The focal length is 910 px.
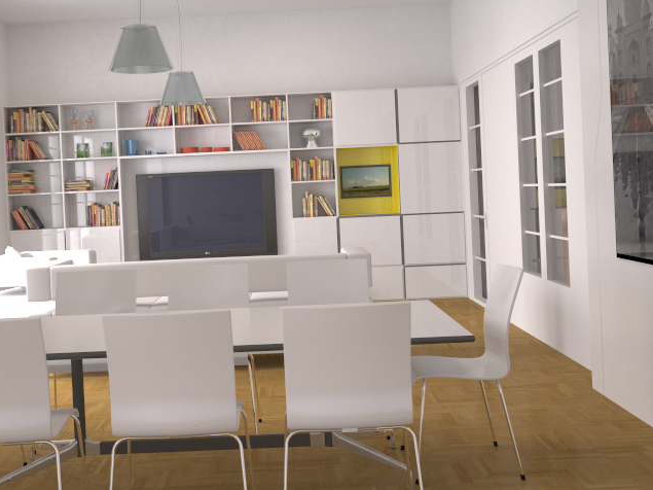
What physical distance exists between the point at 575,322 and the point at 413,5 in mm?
5451

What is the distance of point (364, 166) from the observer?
10958 mm

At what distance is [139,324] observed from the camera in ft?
10.9

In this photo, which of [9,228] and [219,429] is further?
[9,228]

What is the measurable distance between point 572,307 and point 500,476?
111 inches

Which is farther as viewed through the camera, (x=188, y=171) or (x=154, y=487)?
(x=188, y=171)

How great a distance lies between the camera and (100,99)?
10873mm

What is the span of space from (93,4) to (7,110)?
1.78 meters

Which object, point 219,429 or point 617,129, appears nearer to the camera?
point 219,429

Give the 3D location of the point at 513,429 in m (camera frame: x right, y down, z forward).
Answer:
(1.01, 1.00, 5.05)

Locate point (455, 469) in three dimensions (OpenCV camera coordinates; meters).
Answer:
(0.60, 1.06, 4.39)

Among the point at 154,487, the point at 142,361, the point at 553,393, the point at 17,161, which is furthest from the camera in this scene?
the point at 17,161

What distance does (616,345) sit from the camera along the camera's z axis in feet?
18.0

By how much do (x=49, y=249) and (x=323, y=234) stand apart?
3220 mm

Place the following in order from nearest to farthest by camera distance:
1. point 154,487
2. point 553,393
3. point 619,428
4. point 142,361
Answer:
point 142,361 → point 154,487 → point 619,428 → point 553,393

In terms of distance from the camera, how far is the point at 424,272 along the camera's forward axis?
10.8 meters

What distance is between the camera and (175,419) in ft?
11.2

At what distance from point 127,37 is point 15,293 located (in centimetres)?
323

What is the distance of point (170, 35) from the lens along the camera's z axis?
35.6 feet

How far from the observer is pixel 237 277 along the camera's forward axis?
211 inches

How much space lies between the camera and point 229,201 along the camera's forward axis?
10.8m

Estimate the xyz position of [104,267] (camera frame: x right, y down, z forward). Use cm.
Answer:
(-168, 17, 682)

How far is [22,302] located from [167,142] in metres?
3.31
